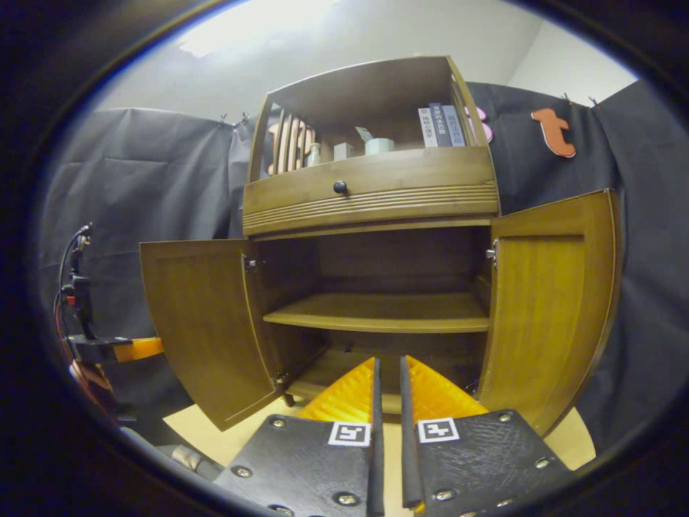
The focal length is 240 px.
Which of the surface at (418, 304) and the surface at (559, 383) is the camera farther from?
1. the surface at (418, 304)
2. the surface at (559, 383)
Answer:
1. the surface at (418, 304)
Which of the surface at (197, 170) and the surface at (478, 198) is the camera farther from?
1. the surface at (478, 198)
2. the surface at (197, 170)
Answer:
2. the surface at (197, 170)
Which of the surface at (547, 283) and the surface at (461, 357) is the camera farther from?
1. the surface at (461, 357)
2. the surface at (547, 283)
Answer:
1. the surface at (461, 357)
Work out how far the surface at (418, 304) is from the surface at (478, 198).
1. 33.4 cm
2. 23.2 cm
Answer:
1. 33.4 cm
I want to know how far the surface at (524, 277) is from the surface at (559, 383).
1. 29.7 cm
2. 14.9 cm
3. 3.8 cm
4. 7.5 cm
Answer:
2. 14.9 cm
